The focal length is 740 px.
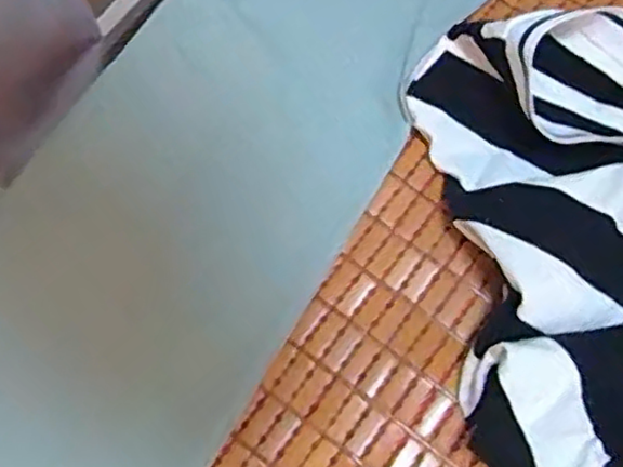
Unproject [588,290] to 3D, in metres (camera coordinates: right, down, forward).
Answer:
(0.161, 0.033, 0.411)

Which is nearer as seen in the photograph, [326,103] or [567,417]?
[567,417]

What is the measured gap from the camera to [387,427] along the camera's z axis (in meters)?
0.46

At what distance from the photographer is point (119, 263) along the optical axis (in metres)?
0.50

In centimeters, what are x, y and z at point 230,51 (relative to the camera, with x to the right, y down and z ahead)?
(-5.6, -13.2, 53.4)

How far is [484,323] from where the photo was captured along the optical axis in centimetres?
46.6

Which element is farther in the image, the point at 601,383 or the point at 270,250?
the point at 270,250

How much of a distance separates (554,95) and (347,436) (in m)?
0.25

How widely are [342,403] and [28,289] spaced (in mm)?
215

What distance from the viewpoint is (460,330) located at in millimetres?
467

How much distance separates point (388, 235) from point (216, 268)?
11.5cm

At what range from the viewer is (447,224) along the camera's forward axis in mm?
488

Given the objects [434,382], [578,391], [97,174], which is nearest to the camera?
[578,391]

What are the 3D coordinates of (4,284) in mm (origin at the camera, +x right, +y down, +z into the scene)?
(-193, 31, 502)

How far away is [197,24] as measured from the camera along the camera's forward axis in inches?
21.12

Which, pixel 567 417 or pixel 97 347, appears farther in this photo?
pixel 97 347

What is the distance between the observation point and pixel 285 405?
0.47m

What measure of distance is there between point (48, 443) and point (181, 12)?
299 mm

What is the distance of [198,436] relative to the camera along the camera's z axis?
466mm

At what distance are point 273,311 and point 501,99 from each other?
0.20 meters

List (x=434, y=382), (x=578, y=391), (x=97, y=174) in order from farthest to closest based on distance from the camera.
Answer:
1. (x=97, y=174)
2. (x=434, y=382)
3. (x=578, y=391)

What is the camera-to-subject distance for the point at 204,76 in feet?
1.75

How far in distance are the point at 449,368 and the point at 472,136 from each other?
15.1cm
